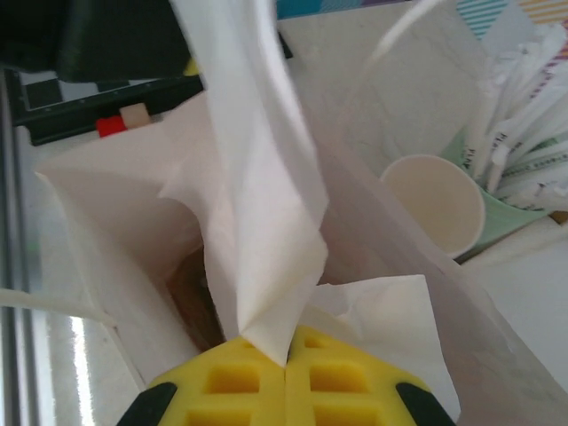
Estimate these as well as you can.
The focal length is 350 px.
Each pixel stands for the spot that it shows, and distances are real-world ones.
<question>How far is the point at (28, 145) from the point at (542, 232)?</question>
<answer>about 63.8 centimetres</answer>
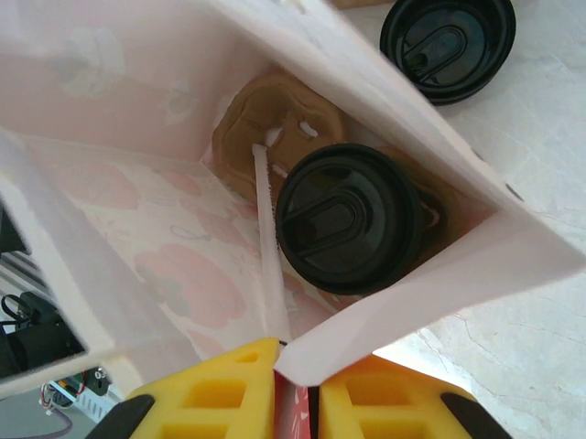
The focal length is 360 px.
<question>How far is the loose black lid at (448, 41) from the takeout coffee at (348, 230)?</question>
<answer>about 17.8 centimetres</answer>
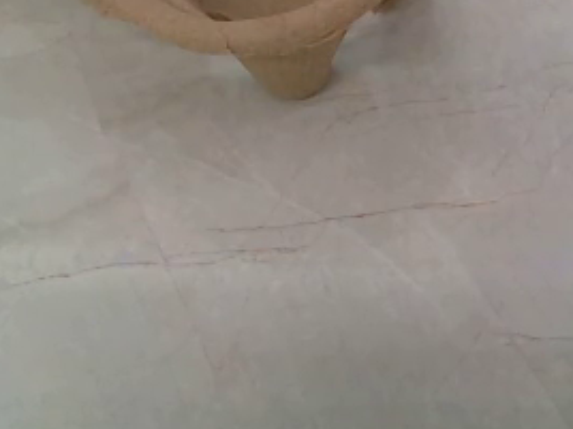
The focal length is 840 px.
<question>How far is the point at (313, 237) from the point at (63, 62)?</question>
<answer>about 9.3 centimetres</answer>
